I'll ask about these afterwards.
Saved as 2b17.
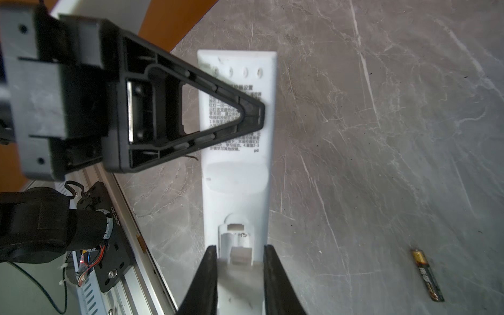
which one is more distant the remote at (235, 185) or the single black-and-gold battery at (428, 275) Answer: the single black-and-gold battery
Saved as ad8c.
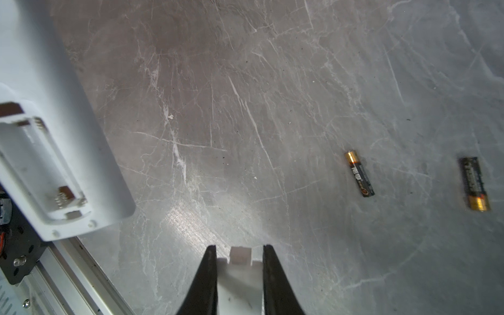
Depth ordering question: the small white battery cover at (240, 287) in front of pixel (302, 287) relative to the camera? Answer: yes
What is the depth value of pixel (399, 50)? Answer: 19.6 centimetres
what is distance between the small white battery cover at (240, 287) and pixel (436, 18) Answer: 30.0 centimetres
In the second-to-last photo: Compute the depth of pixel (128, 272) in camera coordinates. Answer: 30.7 centimetres
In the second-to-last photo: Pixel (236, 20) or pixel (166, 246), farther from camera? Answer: pixel (236, 20)
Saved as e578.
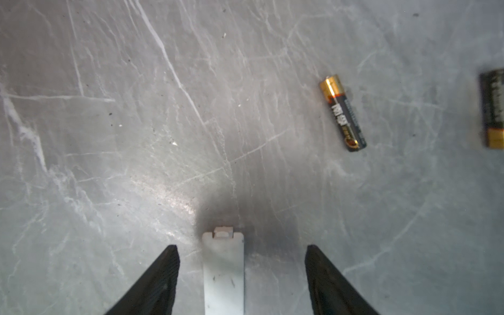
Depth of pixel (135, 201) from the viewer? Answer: 11.5 centimetres
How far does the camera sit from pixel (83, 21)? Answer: 10.5 centimetres
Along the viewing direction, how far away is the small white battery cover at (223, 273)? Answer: 11.3 centimetres
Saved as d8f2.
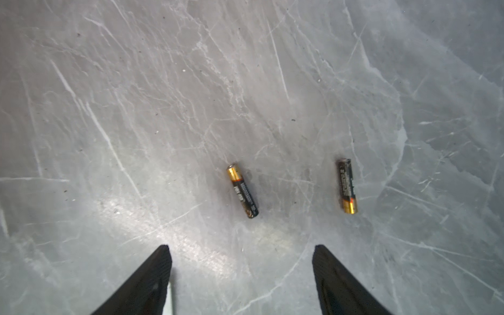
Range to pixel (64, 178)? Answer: 14.0 centimetres
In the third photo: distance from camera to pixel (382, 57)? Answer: 11.1 centimetres
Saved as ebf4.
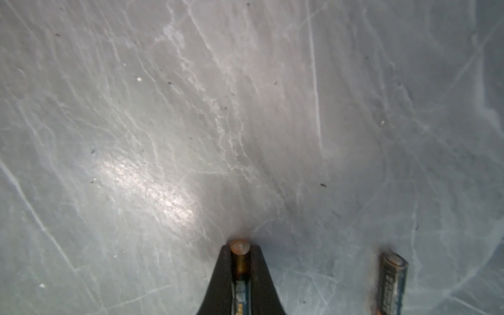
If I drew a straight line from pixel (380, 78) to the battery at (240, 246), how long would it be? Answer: 10.0 centimetres
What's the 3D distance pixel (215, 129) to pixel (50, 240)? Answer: 10.6 centimetres
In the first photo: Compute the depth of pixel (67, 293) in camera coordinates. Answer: 32.5 centimetres
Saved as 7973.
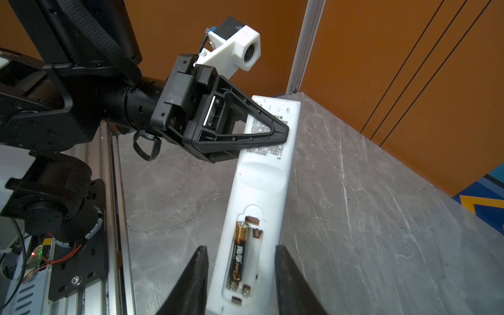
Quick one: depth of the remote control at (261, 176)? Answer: 15.9 centimetres
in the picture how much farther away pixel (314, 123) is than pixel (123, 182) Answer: 24.5 centimetres
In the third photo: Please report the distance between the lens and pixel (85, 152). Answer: 11.2 centimetres
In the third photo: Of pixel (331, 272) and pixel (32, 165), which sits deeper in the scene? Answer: pixel (32, 165)
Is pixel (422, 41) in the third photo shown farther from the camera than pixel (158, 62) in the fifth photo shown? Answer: yes
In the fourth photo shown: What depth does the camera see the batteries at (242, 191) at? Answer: 14.6 centimetres
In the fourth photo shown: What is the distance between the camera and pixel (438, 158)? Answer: 17.4 centimetres
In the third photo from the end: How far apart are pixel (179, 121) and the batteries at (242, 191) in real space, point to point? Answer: 7.4 centimetres
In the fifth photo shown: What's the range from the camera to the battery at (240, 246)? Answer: 9.3 centimetres
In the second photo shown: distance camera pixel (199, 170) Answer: 21.8 centimetres
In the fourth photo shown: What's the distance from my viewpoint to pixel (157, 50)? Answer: 14.2 centimetres
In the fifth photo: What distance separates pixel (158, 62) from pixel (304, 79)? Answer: 6.6 centimetres
